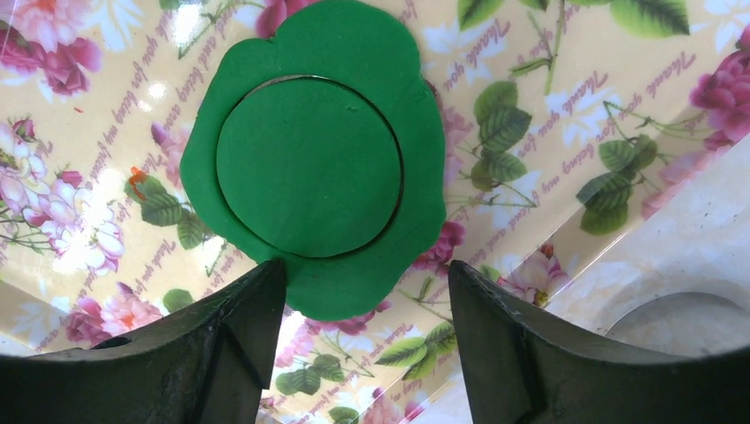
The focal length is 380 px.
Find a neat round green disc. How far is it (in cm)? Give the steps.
Location: (308, 162)
Endpoints: (220, 183), (398, 153)
Size in the image = √((398 - 220)² + (183 - 153)²) = 181 px
Real size ≈ 6.2 cm
Depth = focal length × real size / size in the image = 380 × 6.2 / 181 = 13.0 cm
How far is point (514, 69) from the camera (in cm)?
11.7
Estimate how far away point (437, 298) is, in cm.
15.4
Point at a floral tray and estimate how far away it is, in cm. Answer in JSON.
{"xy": [589, 93], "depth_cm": 11.9}
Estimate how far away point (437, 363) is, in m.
0.166
